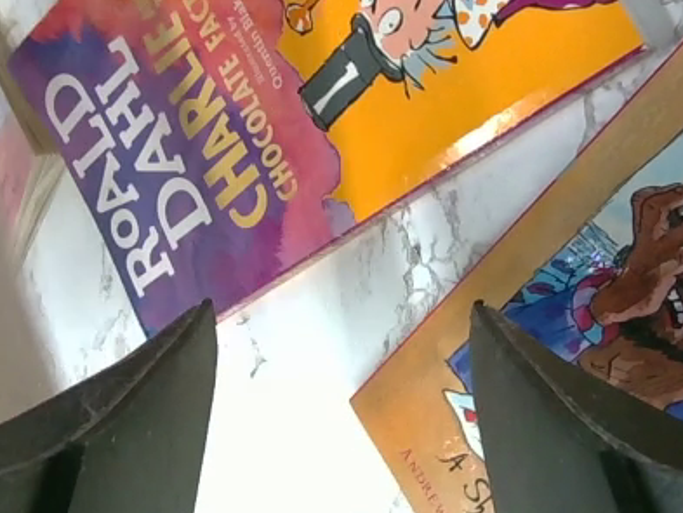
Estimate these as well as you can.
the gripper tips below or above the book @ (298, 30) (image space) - Below
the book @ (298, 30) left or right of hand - Left
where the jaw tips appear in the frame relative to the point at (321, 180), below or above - Below
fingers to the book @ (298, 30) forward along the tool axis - 3 inches
